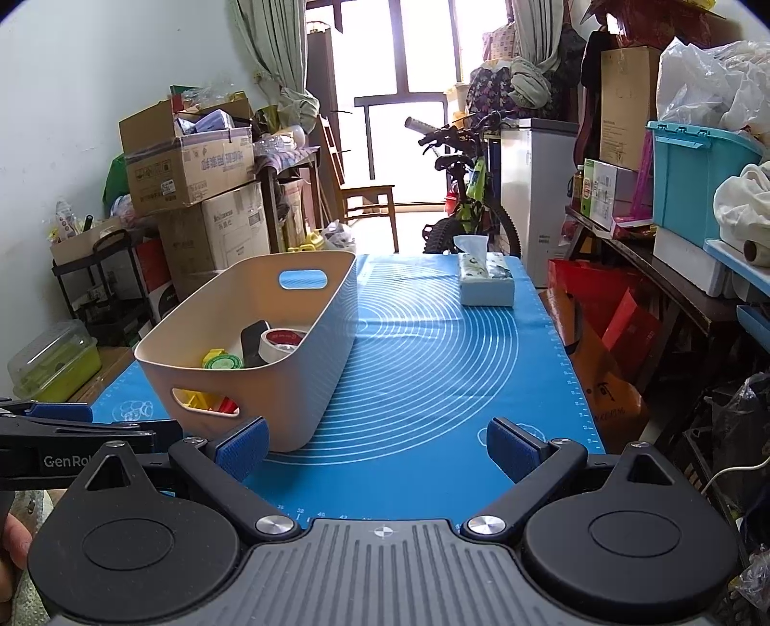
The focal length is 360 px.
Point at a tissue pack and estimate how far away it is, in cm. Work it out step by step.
Location: (487, 285)
Edge pixels: (459, 280), (513, 280)
Size in the image = 513 − 459 = 54 px
Actual size ≈ 9.0 cm
Depth = focal length × actual size / size in the image = 360 × 9.0 / 54 = 60.0 cm
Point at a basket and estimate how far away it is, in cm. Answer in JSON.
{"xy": [289, 392], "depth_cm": 30.6}
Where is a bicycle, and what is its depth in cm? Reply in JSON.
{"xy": [477, 214], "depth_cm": 120.5}
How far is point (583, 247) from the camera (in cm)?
128.5
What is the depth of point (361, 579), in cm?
4.5
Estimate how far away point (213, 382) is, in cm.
28.7
